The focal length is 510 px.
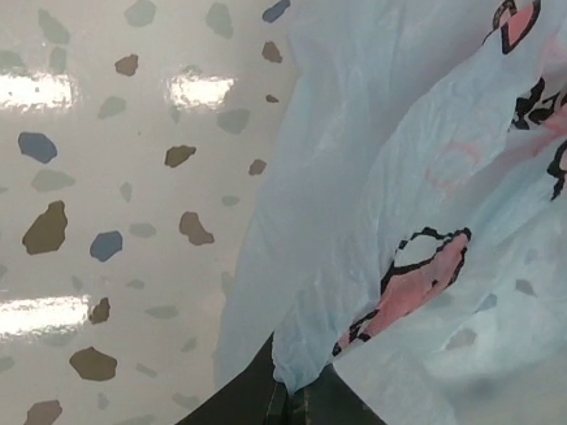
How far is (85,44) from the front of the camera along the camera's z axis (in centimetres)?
23.3

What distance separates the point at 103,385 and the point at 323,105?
173 mm

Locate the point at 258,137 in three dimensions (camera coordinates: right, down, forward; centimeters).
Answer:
(-1.2, -3.6, 25.4)

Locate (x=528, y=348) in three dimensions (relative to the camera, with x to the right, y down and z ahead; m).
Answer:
(0.158, 0.088, 0.308)

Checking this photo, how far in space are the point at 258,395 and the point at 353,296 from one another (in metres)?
0.029

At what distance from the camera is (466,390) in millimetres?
300

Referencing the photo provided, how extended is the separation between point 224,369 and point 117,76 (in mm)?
149

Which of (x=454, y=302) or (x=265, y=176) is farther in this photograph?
(x=454, y=302)

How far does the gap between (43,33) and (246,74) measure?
87 millimetres

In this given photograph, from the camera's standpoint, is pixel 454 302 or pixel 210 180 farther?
pixel 454 302

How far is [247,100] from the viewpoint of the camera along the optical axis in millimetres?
252

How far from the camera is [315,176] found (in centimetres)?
25.7

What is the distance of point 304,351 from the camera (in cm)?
10.9

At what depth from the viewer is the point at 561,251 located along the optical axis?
11.98 inches

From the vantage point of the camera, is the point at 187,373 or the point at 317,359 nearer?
the point at 317,359

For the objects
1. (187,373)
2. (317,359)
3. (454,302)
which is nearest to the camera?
(317,359)

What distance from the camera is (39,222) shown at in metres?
0.233

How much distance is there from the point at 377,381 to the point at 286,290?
0.082 meters

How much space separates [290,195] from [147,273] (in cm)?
7.9

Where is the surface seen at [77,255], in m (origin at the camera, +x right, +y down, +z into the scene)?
(-0.094, 0.020, 0.238)

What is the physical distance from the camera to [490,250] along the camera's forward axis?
0.290 metres

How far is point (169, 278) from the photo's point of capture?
0.815ft

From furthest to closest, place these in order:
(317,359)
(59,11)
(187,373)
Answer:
1. (187,373)
2. (59,11)
3. (317,359)
